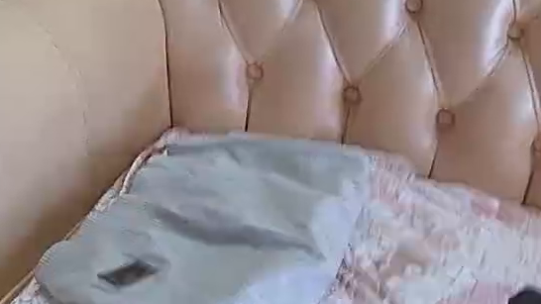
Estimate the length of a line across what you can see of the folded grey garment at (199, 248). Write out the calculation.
Actual span ≈ 21.7 cm
Opposite edges: (97, 207), (322, 298)
Span in the image = √((322 - 97)² + (298 - 207)²) = 243 px
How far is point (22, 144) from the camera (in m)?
0.558
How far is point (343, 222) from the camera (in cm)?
55.9
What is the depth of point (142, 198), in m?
0.569
